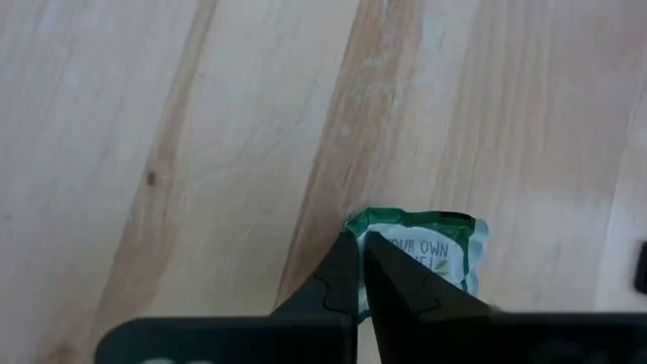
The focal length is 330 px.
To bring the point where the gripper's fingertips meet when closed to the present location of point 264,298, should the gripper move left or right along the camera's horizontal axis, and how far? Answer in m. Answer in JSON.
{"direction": "left", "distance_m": 0.027}

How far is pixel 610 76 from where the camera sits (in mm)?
125

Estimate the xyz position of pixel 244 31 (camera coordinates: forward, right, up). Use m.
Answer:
(0.089, -0.022, 0.042)

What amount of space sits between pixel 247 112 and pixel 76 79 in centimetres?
4.1

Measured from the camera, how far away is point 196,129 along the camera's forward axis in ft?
0.28

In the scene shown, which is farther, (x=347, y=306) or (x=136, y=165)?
(x=136, y=165)

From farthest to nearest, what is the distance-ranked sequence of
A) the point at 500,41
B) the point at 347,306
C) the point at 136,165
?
the point at 500,41, the point at 136,165, the point at 347,306

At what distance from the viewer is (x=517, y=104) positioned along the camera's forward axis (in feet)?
0.37

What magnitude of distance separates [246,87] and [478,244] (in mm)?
84

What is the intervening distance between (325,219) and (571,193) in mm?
95

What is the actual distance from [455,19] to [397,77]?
0.096 feet

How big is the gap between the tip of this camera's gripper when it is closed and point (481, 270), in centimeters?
4.4

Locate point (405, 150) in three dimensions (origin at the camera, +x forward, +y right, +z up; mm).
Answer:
(102, 25, 11)

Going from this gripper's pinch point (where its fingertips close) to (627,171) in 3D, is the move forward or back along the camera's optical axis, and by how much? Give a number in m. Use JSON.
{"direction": "forward", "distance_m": 0.018}

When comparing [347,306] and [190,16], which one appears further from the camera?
[190,16]

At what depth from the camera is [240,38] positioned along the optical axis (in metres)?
0.09

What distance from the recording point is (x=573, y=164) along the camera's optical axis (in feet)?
0.40

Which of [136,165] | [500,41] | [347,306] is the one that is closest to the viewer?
[347,306]

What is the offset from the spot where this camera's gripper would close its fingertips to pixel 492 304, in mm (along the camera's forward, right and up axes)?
(2, 47, -22)

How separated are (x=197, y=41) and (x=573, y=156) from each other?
133 millimetres

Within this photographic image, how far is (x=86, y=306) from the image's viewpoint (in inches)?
3.13

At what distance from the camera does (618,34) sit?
125mm

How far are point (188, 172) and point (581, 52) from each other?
0.14m

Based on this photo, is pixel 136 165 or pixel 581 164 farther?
pixel 581 164

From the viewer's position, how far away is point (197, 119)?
8.6 cm

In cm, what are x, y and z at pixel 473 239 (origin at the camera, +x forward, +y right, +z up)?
(10.1, 4.6, -1.7)

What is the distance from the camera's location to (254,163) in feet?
0.29
